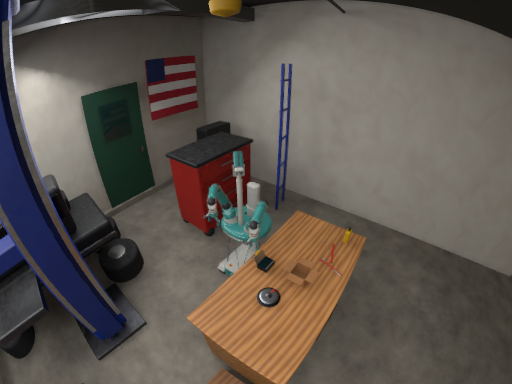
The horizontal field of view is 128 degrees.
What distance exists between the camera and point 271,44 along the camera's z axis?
3.34 meters

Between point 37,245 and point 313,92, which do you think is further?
point 313,92

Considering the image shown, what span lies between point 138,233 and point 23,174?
2.66 metres

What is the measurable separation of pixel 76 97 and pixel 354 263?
4310 mm

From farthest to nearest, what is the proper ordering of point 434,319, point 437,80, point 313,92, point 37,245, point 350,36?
point 313,92 > point 350,36 > point 437,80 > point 434,319 > point 37,245

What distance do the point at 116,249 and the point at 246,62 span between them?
3795 millimetres

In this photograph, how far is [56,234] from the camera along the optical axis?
125.2cm

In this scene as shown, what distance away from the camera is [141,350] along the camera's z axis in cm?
182.1

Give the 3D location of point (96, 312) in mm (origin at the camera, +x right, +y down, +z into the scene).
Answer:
(-1533, 1158, 1613)

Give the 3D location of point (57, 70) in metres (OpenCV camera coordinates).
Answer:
(-2.946, -1.803, 2.142)

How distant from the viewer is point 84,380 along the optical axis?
1334mm

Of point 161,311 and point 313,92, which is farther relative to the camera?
point 313,92

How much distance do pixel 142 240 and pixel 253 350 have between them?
8.895 feet

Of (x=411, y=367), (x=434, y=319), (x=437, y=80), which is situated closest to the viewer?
(x=411, y=367)

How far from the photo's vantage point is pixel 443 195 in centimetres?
268.2

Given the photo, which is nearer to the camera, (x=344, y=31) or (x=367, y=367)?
(x=367, y=367)

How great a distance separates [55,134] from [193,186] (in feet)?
8.03

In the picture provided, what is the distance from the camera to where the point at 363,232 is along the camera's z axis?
3445mm

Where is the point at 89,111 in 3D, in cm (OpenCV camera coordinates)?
(-266.1, -128.7, 283.0)

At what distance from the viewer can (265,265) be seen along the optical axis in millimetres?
1825

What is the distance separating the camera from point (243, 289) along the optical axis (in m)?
1.67

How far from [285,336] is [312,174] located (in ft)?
10.28

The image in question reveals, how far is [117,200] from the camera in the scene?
3.81m
